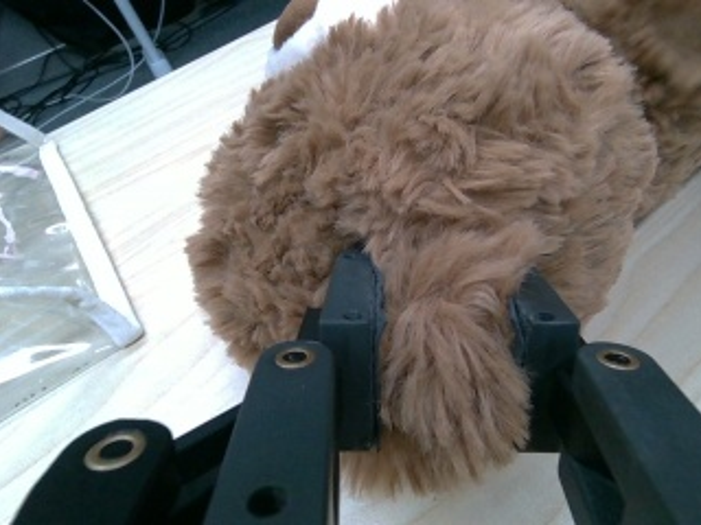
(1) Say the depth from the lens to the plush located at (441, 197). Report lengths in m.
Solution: Roughly 0.087 metres from the viewpoint.
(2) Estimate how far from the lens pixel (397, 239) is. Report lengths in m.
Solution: I'd say 0.090 metres.
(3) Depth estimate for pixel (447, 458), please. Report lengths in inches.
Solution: About 3.0 inches.
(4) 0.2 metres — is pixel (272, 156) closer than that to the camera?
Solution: yep
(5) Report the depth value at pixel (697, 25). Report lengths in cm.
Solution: Around 13.8 centimetres.
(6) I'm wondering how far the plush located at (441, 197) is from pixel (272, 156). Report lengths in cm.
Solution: It comes to 3.7 centimetres.
